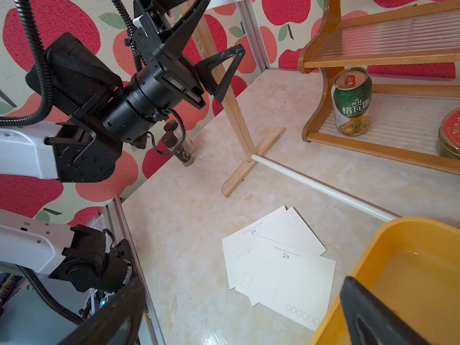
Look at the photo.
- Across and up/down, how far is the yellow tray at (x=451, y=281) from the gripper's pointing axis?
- right 0.246 m, then down 0.124 m
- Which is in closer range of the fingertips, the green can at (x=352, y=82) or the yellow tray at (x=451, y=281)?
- the yellow tray
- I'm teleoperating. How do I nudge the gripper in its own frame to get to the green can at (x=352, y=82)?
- right 0.191 m, then up 0.065 m, then forward 0.320 m
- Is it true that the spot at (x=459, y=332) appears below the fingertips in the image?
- yes
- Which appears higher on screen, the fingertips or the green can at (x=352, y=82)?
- the green can at (x=352, y=82)
